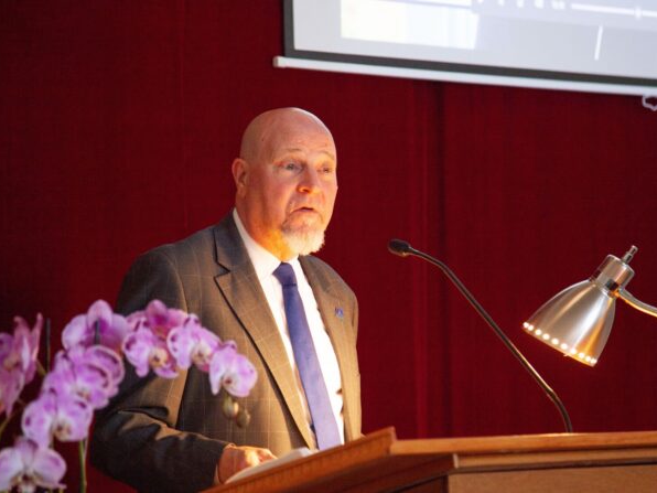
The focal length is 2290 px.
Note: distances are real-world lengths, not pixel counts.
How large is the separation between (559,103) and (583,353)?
3765mm

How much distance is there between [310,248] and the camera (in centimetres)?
569

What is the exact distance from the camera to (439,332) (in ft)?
26.2

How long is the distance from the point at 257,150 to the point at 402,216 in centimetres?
206

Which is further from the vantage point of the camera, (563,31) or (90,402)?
(563,31)

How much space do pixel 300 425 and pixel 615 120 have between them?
147 inches

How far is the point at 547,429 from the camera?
8311 millimetres

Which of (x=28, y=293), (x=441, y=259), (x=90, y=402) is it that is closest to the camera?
(x=90, y=402)

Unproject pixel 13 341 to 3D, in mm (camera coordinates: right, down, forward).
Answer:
(-368, 111, 2689)

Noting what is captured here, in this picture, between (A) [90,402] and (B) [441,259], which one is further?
(B) [441,259]

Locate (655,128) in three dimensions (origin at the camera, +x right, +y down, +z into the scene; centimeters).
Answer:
(124, -45, 872)

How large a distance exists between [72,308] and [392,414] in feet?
4.55

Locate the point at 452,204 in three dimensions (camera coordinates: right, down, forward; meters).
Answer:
(0.43, -0.15, 8.03)

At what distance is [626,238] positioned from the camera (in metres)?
8.62

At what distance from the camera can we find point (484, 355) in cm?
806

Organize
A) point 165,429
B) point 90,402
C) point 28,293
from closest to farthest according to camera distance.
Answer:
point 90,402
point 165,429
point 28,293

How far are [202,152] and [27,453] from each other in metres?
4.67

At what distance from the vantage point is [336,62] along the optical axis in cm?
739

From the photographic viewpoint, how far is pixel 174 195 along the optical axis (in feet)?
23.4

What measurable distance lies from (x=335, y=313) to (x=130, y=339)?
9.49 ft

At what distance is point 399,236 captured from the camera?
7779 mm

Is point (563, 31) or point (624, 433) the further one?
point (563, 31)

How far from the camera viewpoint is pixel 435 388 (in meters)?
7.95
